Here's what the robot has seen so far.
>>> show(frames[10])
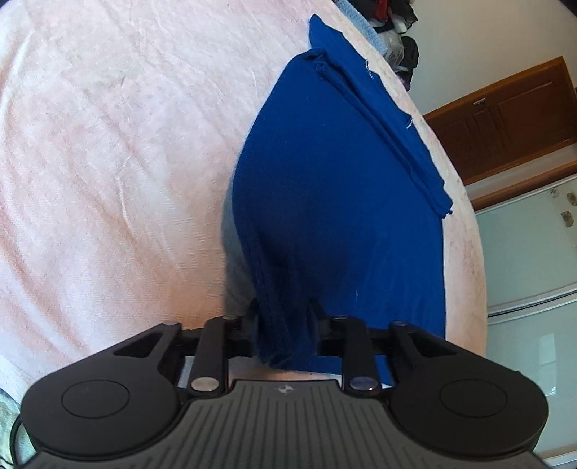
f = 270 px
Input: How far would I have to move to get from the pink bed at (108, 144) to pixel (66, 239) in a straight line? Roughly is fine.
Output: 6 cm
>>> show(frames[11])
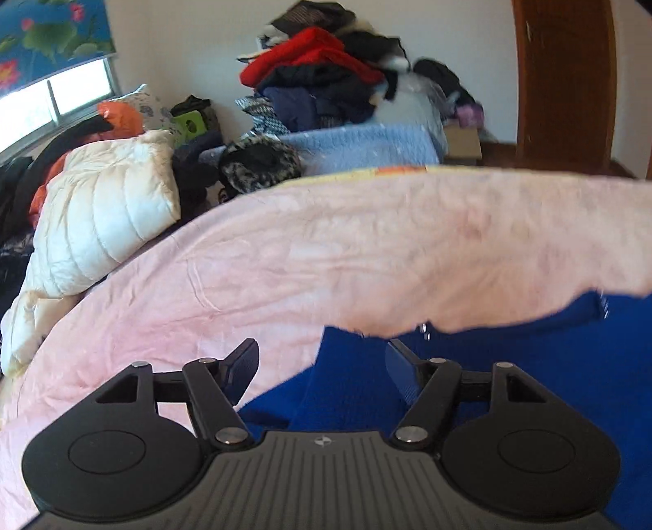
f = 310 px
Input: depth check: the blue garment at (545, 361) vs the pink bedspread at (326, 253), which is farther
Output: The pink bedspread
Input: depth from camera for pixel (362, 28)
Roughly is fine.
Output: 137 cm
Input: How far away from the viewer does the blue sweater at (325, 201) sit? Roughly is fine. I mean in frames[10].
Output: 22 cm
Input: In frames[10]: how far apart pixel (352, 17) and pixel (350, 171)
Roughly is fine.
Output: 91 cm
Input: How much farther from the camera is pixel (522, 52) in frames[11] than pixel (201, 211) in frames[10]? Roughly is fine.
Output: 117 cm
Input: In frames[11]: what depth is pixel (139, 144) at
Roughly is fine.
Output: 43 cm
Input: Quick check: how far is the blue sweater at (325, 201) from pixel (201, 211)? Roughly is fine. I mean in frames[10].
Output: 11 cm
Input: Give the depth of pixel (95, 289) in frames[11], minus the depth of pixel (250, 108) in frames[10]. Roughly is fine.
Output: 15 cm
